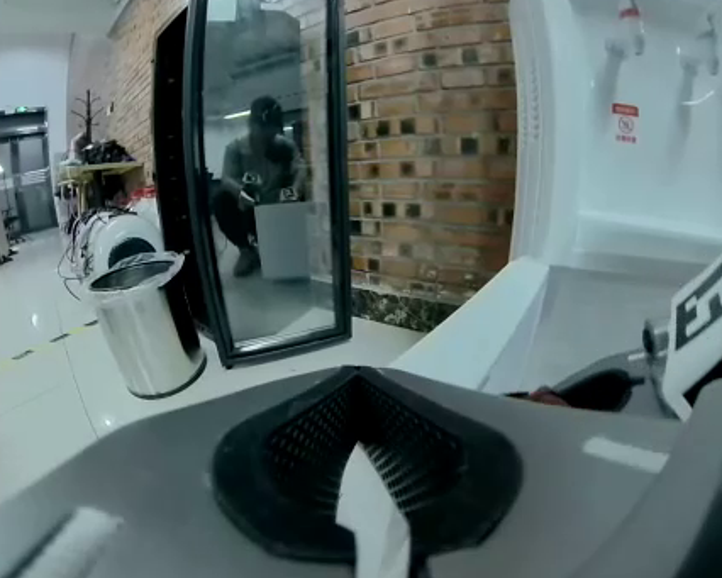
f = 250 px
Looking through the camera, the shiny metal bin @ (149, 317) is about 49.8 centimetres away.
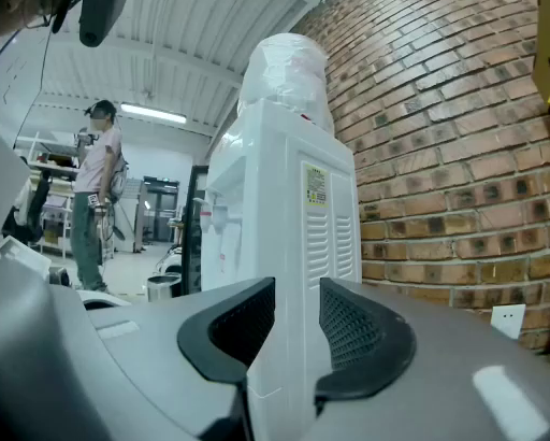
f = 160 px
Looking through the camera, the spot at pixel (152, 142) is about 302.9 centimetres away.
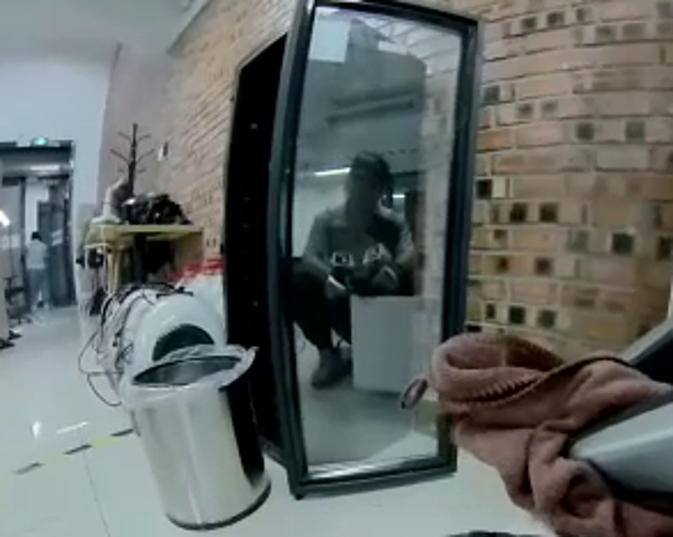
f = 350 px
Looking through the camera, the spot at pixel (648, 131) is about 50.0 centimetres away.
